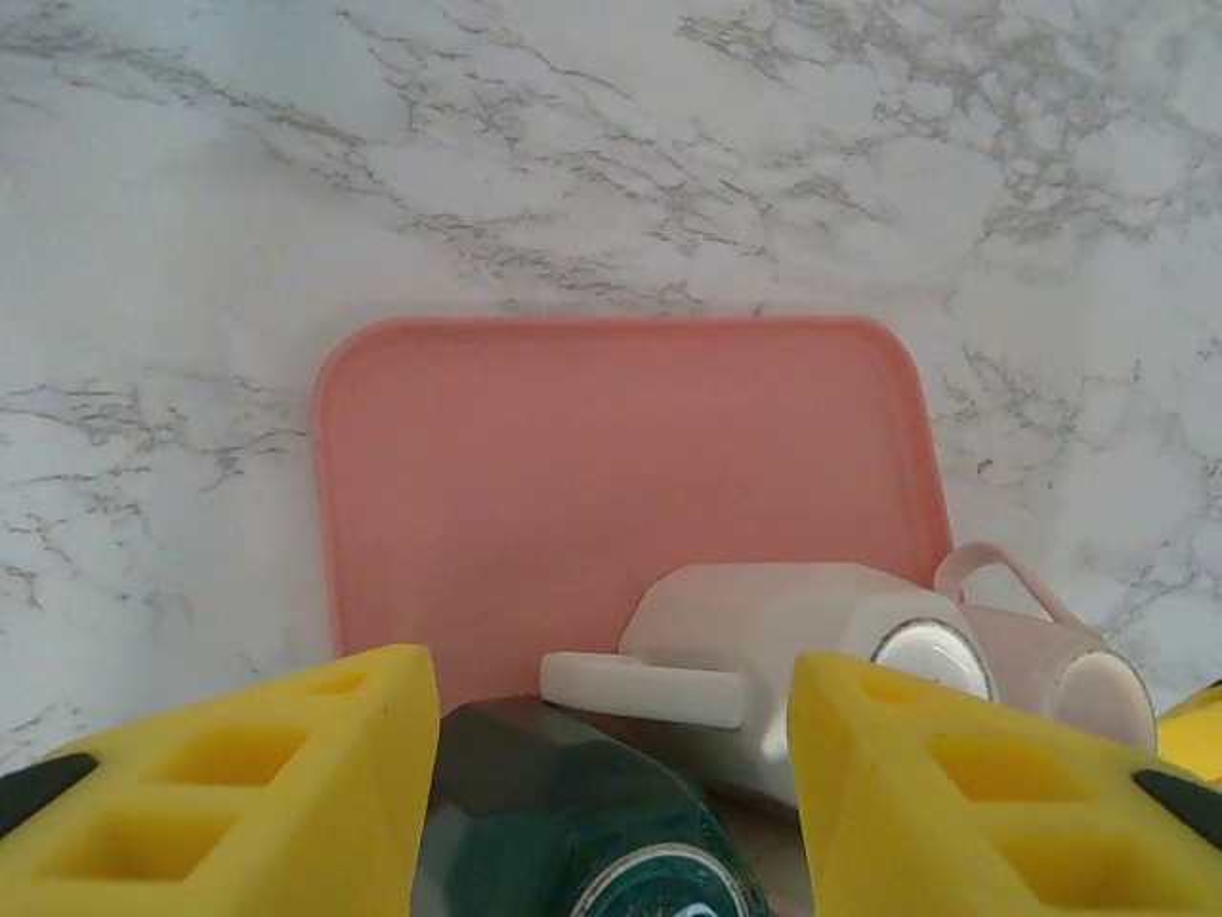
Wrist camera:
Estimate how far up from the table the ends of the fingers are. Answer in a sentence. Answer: I'd estimate 17.7cm.
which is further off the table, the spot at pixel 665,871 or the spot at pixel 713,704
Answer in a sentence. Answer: It's the spot at pixel 665,871.
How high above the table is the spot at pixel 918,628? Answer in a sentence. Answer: Its height is 11.3cm.
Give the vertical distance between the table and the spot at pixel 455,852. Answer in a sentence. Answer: Its height is 8.2cm.
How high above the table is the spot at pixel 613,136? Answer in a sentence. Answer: Its height is 0.0cm.
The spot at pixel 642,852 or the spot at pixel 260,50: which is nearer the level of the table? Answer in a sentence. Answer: It's the spot at pixel 260,50.
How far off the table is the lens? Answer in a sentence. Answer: It's 26.8cm up.
